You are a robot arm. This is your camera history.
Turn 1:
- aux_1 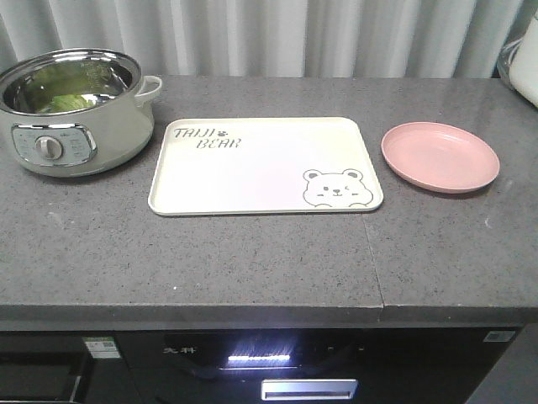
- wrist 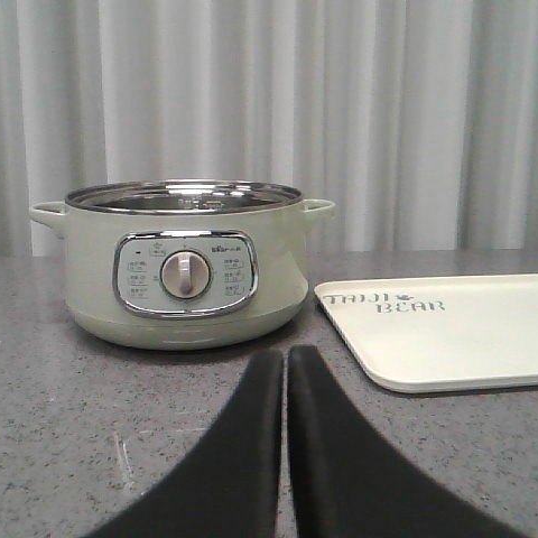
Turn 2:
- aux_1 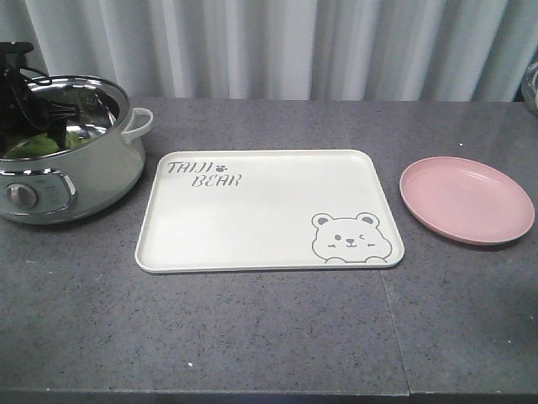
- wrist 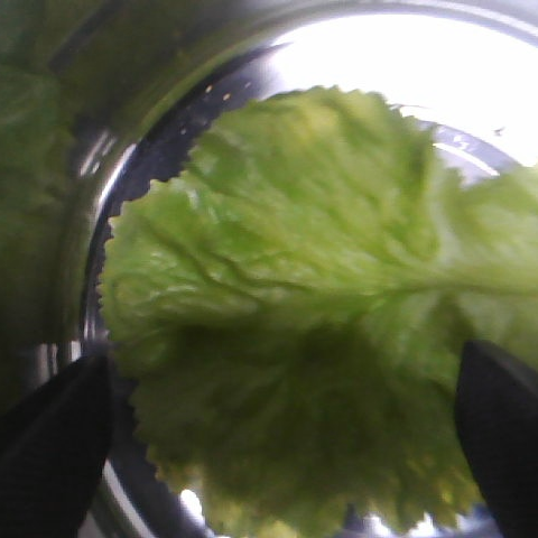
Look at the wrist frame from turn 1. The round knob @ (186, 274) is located 13 inches from the end effector's fingertips.
